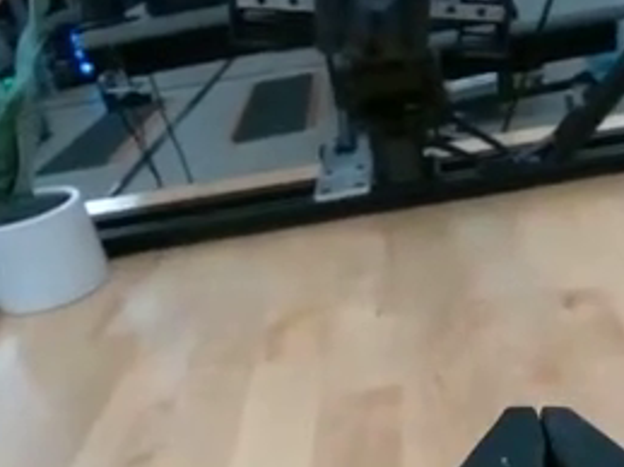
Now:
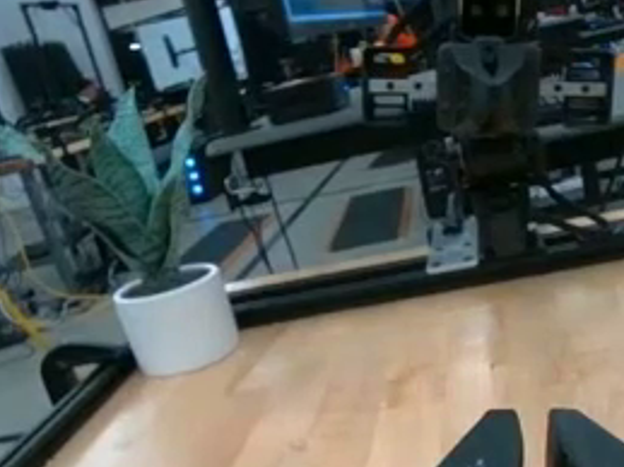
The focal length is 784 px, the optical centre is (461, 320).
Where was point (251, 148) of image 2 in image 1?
[126, 43]
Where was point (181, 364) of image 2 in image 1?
[42, 301]
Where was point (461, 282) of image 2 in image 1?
[353, 210]
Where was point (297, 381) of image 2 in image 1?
[170, 324]
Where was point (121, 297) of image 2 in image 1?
out of view
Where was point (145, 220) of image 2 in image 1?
out of view
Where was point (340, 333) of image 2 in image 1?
[221, 266]
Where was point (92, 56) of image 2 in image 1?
out of view
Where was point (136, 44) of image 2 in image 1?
out of view
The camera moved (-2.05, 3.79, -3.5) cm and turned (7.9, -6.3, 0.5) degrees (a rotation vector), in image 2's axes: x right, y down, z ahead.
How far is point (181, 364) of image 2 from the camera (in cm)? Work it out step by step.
In image 1: (42, 301)
Lens distortion: small
With the camera's turn undone = (42, 301) rotated by (-7.9, 6.3, -0.5) degrees = (145, 411)
Disparity in y = 411 - 364 = 47 px
Pixels from centre = 411 - 320 = 91 px
Depth = (focal length × move down - pixels from centre × move ahead) / disparity = (784 × 3.79 - 91 × (-3.5)) / 47 = (2971.36 - (-318.5)) / 47 = 3289.86 / 47 = 70.0 cm
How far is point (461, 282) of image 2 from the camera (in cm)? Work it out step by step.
In image 1: (353, 210)
Lens distortion: small
With the camera's turn undone = (353, 210) rotated by (-7.9, 6.3, -0.5) degrees = (440, 320)
Disparity in y = 320 - 282 = 38 px
Pixels from centre = 320 - 320 = 0 px
Depth = (focal length × move down - pixels from centre × move ahead) / disparity = (784 × 3.79 - 0 × (-3.5)) / 38 = (2971.36 - 0) / 38 = 2971.36 / 38 = 78.2 cm
